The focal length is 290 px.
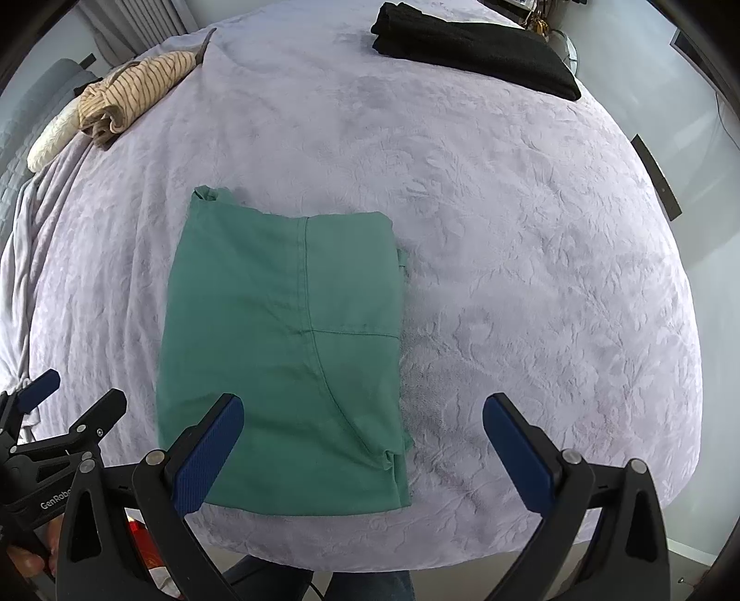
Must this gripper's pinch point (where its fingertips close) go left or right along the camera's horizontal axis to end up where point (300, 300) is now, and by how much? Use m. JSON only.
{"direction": "left", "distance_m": 0.057}

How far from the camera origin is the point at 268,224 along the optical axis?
26.6cm

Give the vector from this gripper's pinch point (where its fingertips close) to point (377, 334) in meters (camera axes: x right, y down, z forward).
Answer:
(0.007, -0.020, 0.094)

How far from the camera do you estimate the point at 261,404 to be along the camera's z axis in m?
0.216

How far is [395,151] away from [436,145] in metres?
0.055

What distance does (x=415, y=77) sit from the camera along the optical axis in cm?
34.8

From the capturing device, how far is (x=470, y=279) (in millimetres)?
278

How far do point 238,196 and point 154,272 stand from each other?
0.522ft

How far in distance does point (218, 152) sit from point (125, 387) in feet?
1.228

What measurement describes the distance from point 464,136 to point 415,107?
8.8 centimetres

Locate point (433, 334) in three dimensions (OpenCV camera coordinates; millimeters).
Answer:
(64, 20, 268)

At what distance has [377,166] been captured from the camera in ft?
1.049

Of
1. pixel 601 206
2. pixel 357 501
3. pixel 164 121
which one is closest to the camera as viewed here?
pixel 357 501

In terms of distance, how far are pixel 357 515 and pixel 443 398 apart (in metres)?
0.144

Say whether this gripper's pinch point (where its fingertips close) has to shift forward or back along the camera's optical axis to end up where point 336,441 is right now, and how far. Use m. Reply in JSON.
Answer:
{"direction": "forward", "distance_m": 0.080}

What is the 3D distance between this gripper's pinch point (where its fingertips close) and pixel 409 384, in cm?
13.9

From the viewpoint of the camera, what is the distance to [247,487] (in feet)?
0.669

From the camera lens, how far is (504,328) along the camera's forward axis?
26.1cm

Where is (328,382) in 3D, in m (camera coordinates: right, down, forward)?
(-0.029, 0.053, 0.218)

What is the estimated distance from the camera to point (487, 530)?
8.32 inches

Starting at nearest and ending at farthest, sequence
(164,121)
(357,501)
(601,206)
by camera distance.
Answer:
(357,501) < (601,206) < (164,121)

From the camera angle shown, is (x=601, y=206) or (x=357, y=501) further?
(x=601, y=206)

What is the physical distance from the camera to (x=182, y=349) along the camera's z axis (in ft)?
0.774

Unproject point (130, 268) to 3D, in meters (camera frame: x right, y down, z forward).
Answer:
(-0.366, -0.070, 0.329)

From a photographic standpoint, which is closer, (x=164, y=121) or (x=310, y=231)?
(x=310, y=231)

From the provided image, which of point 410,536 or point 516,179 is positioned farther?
point 516,179

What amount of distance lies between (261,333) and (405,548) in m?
0.256
